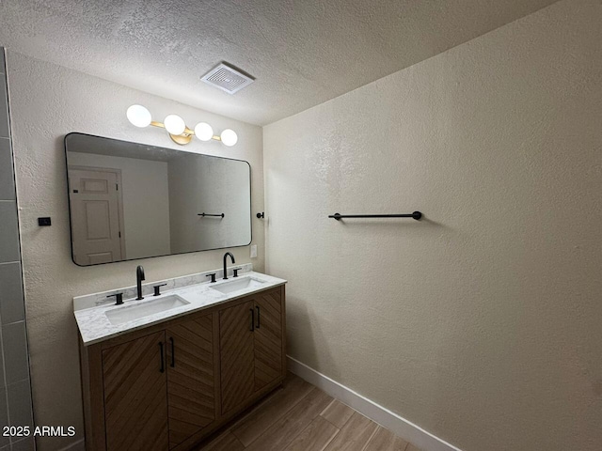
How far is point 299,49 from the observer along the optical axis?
4.19 feet

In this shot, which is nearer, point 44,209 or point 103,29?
point 103,29

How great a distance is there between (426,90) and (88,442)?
103 inches

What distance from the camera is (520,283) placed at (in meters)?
1.14

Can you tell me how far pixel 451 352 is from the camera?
135 centimetres

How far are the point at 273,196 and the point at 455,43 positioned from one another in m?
1.64

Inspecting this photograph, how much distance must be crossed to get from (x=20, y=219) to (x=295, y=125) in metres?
1.82

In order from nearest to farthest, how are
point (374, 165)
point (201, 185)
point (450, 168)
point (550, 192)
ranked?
point (550, 192)
point (450, 168)
point (374, 165)
point (201, 185)

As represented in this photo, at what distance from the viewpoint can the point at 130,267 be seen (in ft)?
5.42

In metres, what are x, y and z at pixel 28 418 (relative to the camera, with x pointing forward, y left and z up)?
(1.30, 1.43, -1.02)

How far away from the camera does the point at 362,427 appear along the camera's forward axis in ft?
5.39

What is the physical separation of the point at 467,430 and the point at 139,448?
172cm

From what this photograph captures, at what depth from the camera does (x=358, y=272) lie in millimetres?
1736

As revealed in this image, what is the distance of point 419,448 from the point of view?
1.48m

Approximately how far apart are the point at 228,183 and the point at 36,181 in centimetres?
116

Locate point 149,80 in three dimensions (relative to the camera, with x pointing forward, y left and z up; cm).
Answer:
(154, 95, 91)

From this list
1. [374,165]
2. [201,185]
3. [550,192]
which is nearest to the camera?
[550,192]

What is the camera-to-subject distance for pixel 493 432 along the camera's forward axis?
1240 millimetres

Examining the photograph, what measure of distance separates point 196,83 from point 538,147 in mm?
1871

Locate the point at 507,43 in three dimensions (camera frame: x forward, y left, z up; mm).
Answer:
(1138, -951, 838)

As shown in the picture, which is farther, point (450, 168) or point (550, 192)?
point (450, 168)

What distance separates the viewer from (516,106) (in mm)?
1129

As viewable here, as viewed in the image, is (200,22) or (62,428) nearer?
(200,22)
